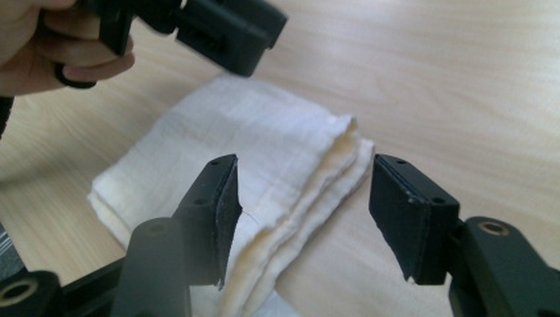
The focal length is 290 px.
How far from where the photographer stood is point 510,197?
14.7 cm

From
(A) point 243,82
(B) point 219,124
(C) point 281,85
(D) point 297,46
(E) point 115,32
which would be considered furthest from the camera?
(D) point 297,46

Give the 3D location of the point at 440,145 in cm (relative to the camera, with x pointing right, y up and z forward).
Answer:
(9.8, 0.7, 17.4)

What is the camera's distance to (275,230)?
0.151m

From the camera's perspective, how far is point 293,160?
6.24 inches

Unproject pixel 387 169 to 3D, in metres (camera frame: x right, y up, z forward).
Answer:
(0.034, -0.004, 0.090)

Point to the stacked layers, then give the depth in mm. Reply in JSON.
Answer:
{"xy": [311, 178], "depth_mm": 157}

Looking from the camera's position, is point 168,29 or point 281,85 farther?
point 281,85

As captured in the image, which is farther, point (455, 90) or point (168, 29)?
point (455, 90)

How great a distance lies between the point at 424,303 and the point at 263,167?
0.336 ft

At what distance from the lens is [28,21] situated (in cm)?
14.0

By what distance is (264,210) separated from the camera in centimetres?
15.3

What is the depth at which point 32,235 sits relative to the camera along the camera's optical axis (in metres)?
0.209

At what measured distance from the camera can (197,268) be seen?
0.072 m

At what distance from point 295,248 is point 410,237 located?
3.46 inches

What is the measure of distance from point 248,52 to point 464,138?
0.451 feet

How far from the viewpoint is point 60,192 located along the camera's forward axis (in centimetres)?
22.9

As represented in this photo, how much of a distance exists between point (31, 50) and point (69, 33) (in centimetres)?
3.1
